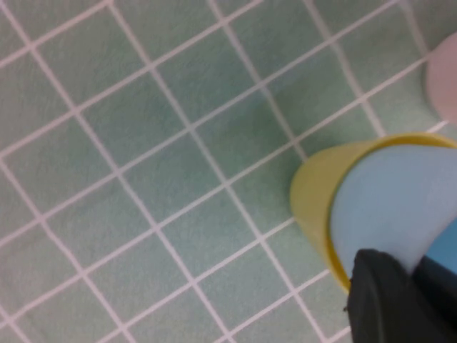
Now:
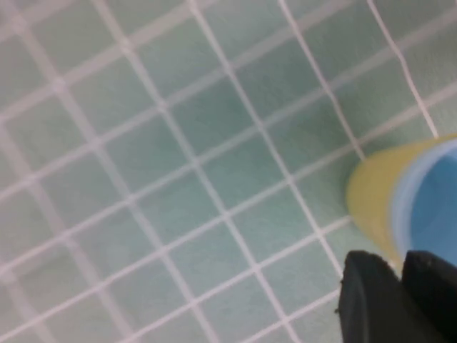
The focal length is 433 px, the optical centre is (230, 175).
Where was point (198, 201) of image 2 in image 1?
[124, 213]
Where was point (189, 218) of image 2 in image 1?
[114, 233]
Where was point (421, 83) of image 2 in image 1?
[361, 74]
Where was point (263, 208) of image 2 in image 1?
[198, 217]
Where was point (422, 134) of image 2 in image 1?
[363, 129]
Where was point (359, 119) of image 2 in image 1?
[298, 115]
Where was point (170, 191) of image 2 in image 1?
[89, 205]
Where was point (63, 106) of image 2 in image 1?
out of view
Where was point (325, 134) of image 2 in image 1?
[262, 132]
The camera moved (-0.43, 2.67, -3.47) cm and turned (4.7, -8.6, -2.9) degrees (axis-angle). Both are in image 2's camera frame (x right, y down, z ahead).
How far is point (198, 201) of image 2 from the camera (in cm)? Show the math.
Same point in image 1: (124, 213)
Lens distortion: small
With the camera's turn undone = (124, 213) rotated by (-4.7, 8.6, 2.9) degrees = (188, 244)
Disparity in y = 244 - 201 = 43 px
Pixels from centre = 244 - 175 = 69 px
Depth = (focal length * move down - pixels from centre * move ahead) / disparity = (433 * 2.67 - 69 * (-3.47)) / 43 = (1156.11 - (-239.43)) / 43 = 1395.54 / 43 = 32.5 cm
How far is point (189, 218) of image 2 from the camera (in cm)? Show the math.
Same point in image 1: (114, 233)
Lens distortion: small
With the camera's turn undone = (114, 233) rotated by (-4.7, 8.6, 2.9) degrees = (177, 263)
Disparity in y = 263 - 218 = 45 px
Pixels from centre = 263 - 175 = 88 px
Depth = (focal length * move down - pixels from centre * move ahead) / disparity = (433 * 2.67 - 88 * (-3.47)) / 45 = (1156.11 - (-305.36)) / 45 = 1461.47 / 45 = 32.5 cm
